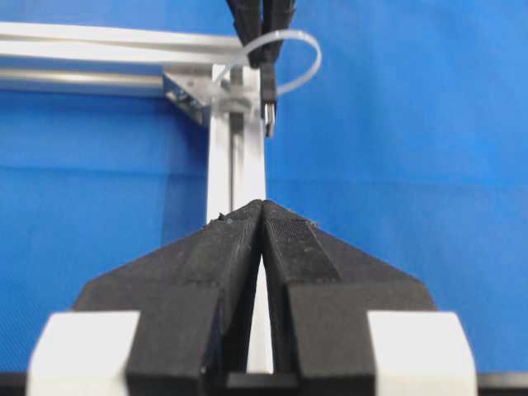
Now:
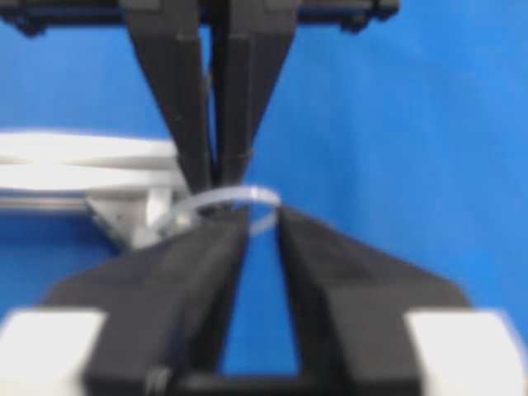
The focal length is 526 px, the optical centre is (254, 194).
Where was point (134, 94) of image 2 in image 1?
[192, 19]
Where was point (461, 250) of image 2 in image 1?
[461, 130]
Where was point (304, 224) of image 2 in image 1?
on the gripper
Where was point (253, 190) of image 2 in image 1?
[298, 32]
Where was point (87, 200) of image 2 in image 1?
[164, 73]
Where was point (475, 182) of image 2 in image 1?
[471, 86]
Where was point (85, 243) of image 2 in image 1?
[159, 114]
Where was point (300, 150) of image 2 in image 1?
[327, 60]
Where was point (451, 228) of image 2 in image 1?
[452, 116]
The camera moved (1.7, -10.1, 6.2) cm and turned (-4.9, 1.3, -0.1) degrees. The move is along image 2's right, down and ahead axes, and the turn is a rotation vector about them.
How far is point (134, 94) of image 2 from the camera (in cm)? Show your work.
Same point in image 1: (192, 19)
Lens distortion: small
Corrected for the turn = (192, 19) rotated by (4.9, -1.3, 0.1) degrees = (178, -33)
Disparity in y = -33 - 94 = -127 px
Pixels from centre = -33 - 194 = -227 px
Depth = (focal length * move down - pixels from centre * move ahead) / disparity = (526 * (-10.1) - (-227) * 6.2) / (-127) = (-5312.6 - (-1407.4)) / (-127) = -3905.2 / (-127) = 30.7 cm
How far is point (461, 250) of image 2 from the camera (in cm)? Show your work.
Same point in image 1: (461, 130)
Lens distortion: small
Corrected for the turn = (461, 130) rotated by (4.9, -1.3, 0.1) degrees = (450, 85)
Disparity in y = 85 - 250 = -165 px
Pixels from centre = 85 - 194 = -109 px
Depth = (focal length * move down - pixels from centre * move ahead) / disparity = (526 * (-10.1) - (-109) * 6.2) / (-165) = (-5312.6 - (-675.8)) / (-165) = -4636.8 / (-165) = 28.1 cm
